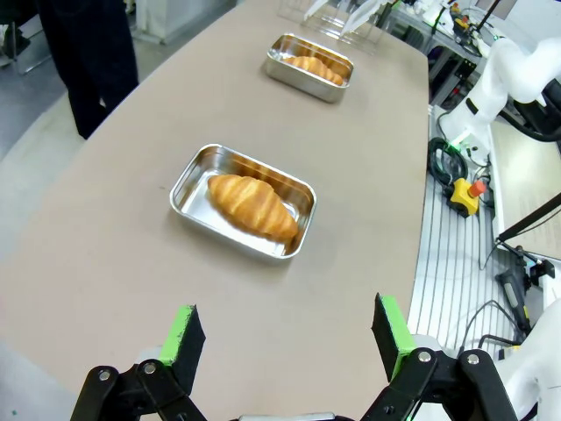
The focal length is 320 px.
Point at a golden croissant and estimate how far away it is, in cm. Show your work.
Position in the image: (248, 201)
Opposite edges: (208, 190), (294, 219)
Size in the image = √((294 − 208)² + (219 − 190)²) = 91 px
True size ≈ 13.1 cm
Distance = focal length × true size ÷ size in the image = 320 × 13.1 ÷ 91 = 46.1 cm
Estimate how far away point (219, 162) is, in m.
0.472
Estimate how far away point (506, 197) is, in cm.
81.4
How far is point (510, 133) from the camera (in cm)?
101.1
